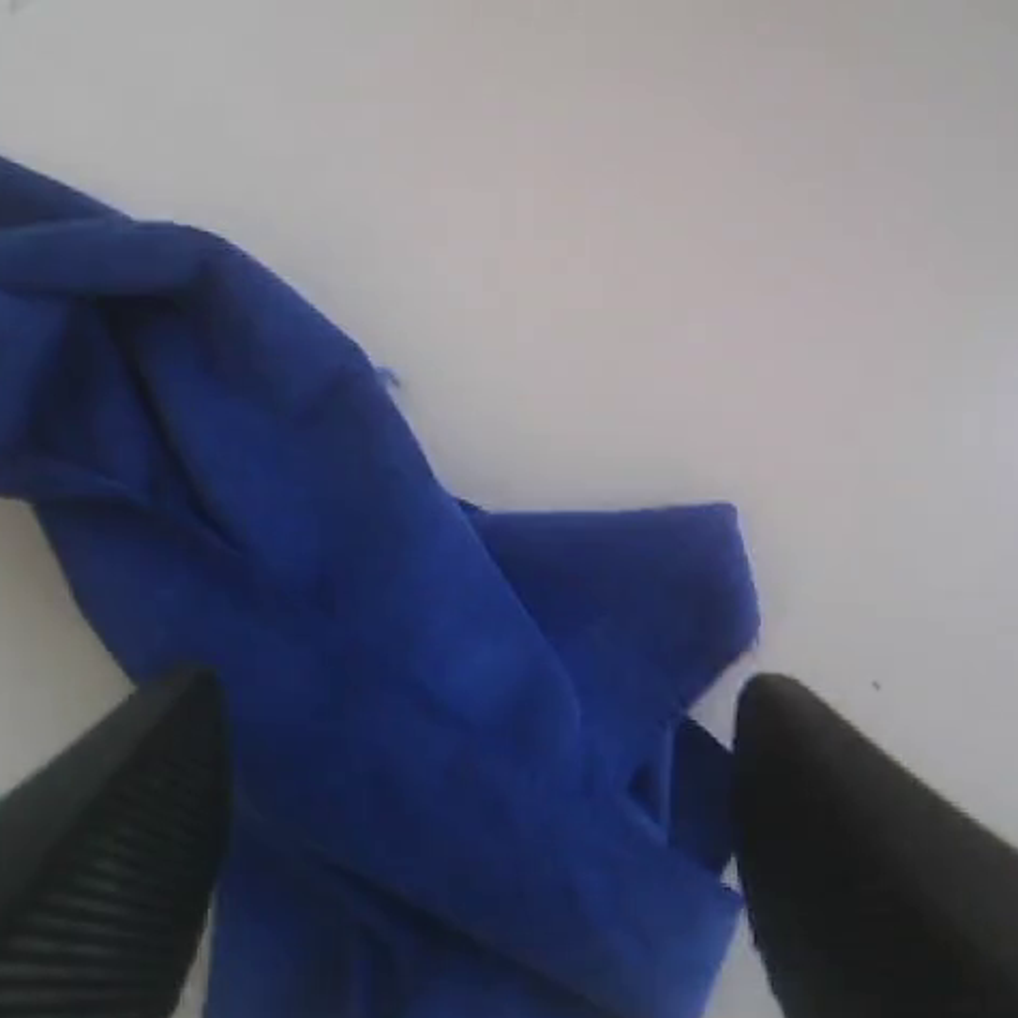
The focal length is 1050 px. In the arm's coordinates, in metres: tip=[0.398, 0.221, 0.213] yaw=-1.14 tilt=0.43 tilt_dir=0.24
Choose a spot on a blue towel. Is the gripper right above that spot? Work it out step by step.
Blue towel: pixel (485, 836)
Where the gripper would land: (409, 629)
Error right in the picture ~ 0.022 m
Error up in the picture ~ -0.055 m
Picture right, in the arm's axes = (cos(yaw), sin(yaw)) = (cos(-1.14), sin(-1.14)) = (0.418, -0.909)
Picture up, in the arm's axes = (-sin(yaw), cos(yaw)) = (0.909, 0.418)
Move = error right * picture right + error up * picture up = 0.022 * (0.418, -0.909) + (-0.055) * (0.909, 0.418) = (-0.041, -0.043) m
Goal = tip + move = (0.398, 0.221) + (-0.041, -0.043) = (0.357, 0.178) m
Distance to move = sqrt((-0.041)**2 + (-0.043)**2) = 0.059 m
Lined up (within 0.02 m)? 0.059 >= 0.02, so no
